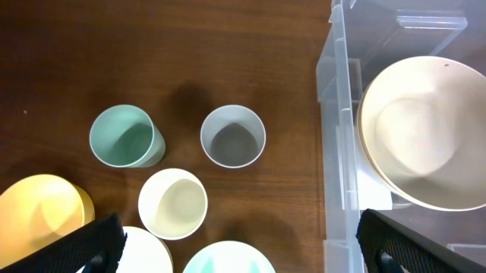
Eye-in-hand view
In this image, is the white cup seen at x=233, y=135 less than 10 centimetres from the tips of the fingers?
No

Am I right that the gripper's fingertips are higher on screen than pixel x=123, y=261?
Yes

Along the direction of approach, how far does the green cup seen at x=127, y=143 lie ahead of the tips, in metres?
Approx. 0.250 metres

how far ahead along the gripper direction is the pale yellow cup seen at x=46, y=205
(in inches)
Approx. 7.8 inches

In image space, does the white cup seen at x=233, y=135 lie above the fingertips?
Yes

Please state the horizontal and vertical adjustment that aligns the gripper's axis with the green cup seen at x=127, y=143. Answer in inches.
Left: 6.8 inches, then down: 3.8 inches

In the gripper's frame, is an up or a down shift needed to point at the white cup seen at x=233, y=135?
Down

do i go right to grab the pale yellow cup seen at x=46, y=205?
No

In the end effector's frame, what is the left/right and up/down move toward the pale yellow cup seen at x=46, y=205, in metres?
Left: 0.280 metres, then down: 0.169 metres

